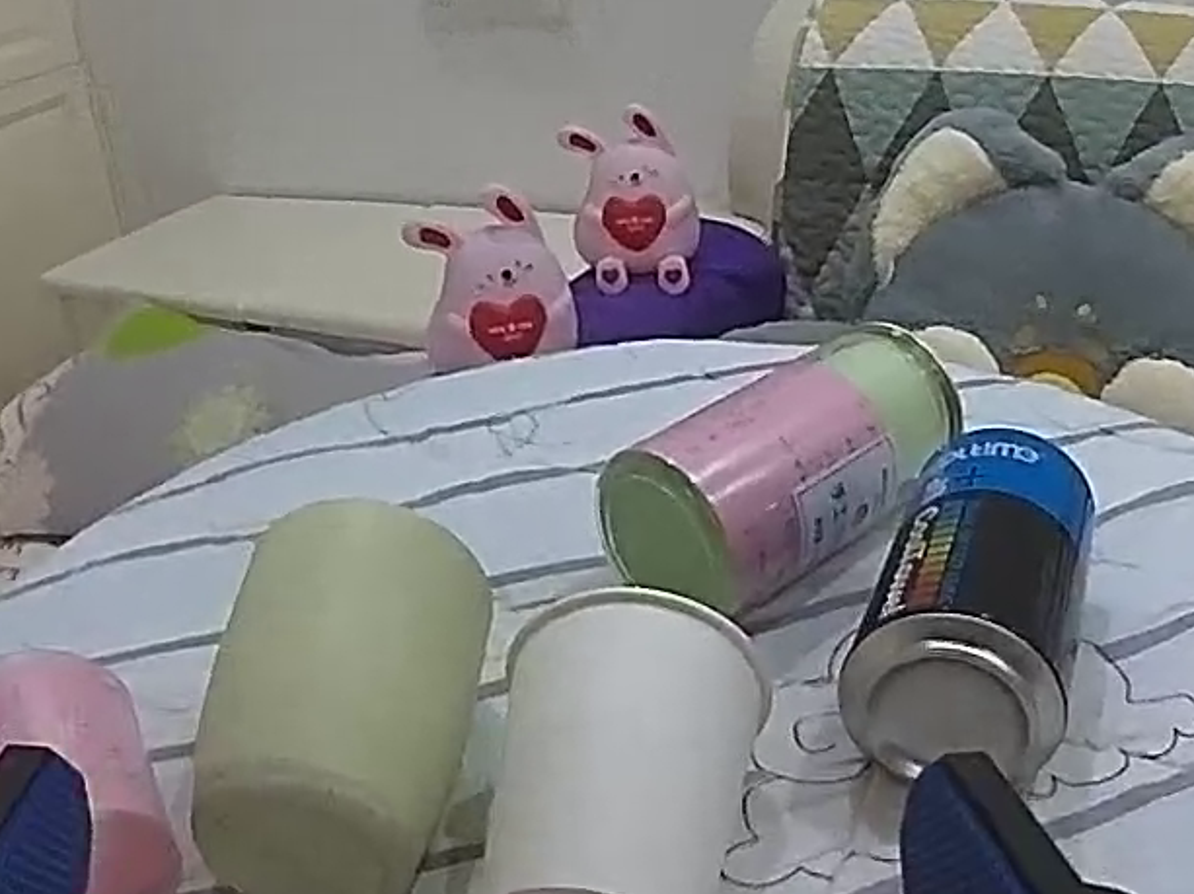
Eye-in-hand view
> Consider the dark spray can at (978, 608). Is the white paper cup at (618, 783) to its right or its left in the image?
left
> Down or up: in the picture, where is the dark spray can at (978, 608) compared with the white paper cup at (618, 783)?
up
> At a 36 millimeters opening, is the pink-and-green can at (783, 472) too wide for the gripper fingers?
yes
> Looking at the frame, which way is the pale green cup at (335, 706) from the pink-and-green can at (783, 472), up or down?
down
